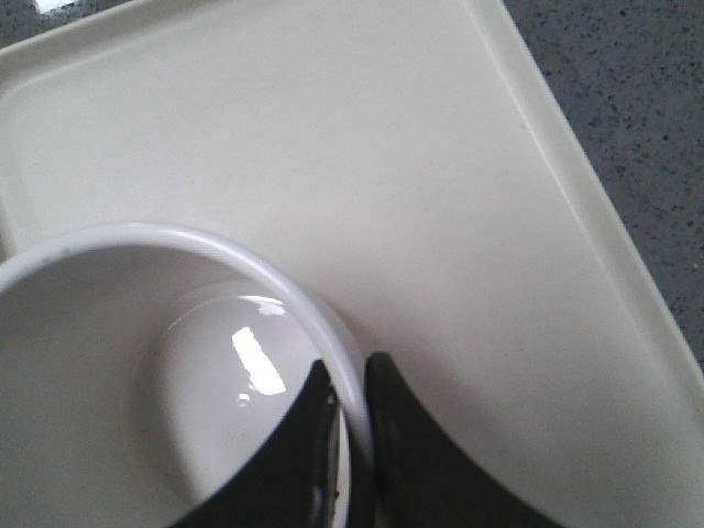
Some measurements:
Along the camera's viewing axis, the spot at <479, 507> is 6.3 cm out.
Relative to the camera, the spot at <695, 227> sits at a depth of 20.9 cm.
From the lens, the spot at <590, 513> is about 18.9 cm away.
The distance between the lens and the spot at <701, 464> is 19.1 cm.
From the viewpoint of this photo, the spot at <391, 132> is 21.4 cm away.
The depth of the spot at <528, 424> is 19.4 cm.
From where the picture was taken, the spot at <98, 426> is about 15.8 cm away.
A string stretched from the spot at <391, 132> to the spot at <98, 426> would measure 14.3 cm.
